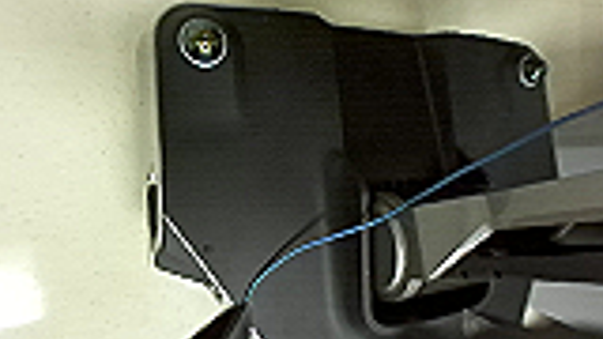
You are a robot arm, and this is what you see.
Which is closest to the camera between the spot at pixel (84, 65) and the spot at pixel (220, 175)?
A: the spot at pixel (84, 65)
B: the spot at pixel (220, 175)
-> B: the spot at pixel (220, 175)
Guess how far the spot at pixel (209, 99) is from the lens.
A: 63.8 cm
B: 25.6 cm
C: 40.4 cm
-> C: 40.4 cm
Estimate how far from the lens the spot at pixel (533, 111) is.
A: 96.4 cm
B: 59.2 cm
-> B: 59.2 cm
